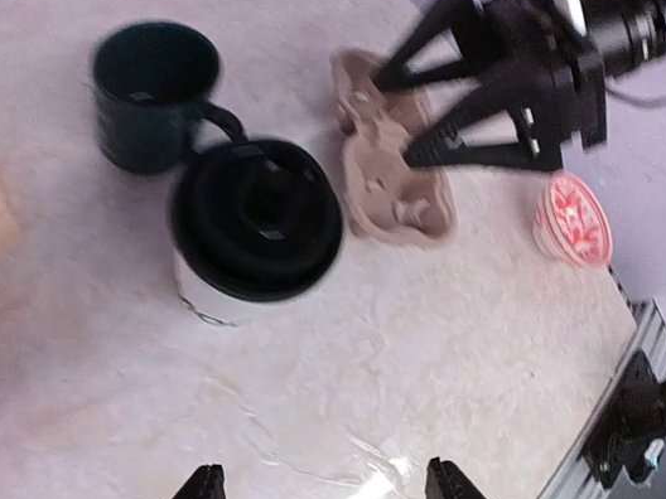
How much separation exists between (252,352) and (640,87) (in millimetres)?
568

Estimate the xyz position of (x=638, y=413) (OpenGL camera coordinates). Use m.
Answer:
(0.347, -0.181, -0.396)

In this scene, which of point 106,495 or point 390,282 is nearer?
point 106,495

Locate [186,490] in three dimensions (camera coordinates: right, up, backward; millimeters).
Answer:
(-29, -48, -76)

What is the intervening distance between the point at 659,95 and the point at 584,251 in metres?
0.243

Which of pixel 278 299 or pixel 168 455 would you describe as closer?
pixel 278 299

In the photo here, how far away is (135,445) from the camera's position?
0.245 metres

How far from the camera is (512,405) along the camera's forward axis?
37.6 centimetres

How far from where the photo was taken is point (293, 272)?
0.206 metres

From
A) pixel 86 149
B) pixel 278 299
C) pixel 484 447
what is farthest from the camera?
pixel 484 447

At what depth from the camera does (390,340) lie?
0.350m

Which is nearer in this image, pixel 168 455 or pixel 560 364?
pixel 168 455

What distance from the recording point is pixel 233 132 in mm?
282

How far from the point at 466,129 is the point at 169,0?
0.381 m

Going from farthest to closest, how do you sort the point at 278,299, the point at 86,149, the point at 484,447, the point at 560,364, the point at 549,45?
the point at 560,364, the point at 484,447, the point at 86,149, the point at 278,299, the point at 549,45

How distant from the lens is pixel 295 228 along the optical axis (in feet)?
0.690

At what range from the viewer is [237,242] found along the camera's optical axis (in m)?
0.196

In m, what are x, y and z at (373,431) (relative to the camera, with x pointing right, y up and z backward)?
(0.031, -0.136, -0.313)

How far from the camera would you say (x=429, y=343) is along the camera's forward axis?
364 millimetres

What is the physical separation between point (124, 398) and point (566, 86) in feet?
0.978

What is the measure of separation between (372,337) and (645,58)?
271mm

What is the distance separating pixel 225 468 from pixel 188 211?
17.3 cm

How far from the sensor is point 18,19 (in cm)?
32.1
